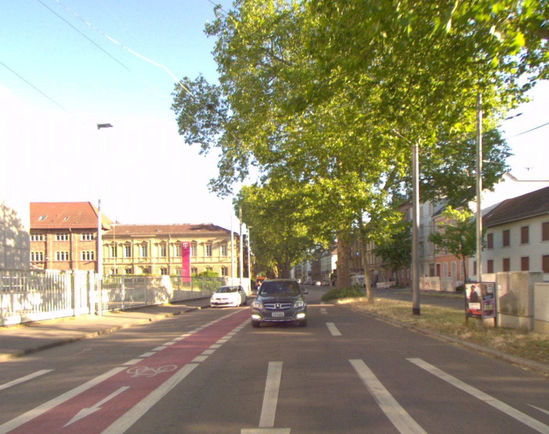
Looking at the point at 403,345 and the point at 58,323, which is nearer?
the point at 403,345

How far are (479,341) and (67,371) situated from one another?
888cm

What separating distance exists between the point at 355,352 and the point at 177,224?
213ft

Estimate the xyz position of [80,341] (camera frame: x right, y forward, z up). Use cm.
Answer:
(-582, 997, -369)

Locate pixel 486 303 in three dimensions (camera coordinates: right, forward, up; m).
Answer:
(5.07, 8.17, -2.06)

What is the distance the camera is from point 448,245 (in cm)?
4247

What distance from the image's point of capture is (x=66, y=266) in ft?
205

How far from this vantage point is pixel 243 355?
751 centimetres

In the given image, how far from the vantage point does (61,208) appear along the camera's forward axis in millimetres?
69880

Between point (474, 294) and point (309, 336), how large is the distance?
4456 mm

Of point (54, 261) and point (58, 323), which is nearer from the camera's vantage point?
point (58, 323)

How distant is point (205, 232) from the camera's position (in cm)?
6433

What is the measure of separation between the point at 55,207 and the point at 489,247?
244 ft

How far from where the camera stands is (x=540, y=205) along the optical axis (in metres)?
38.4

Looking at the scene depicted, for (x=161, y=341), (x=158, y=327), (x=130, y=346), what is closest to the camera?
(x=130, y=346)

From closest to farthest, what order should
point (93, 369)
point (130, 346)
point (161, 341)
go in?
1. point (93, 369)
2. point (130, 346)
3. point (161, 341)

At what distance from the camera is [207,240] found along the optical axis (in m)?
63.9

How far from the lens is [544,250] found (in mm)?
35141

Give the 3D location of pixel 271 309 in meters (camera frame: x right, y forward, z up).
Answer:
(-0.11, 10.79, -2.93)

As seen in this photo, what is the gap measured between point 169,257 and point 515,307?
60596 millimetres

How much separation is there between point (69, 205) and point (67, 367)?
71708 mm

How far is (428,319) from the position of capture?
1234 centimetres
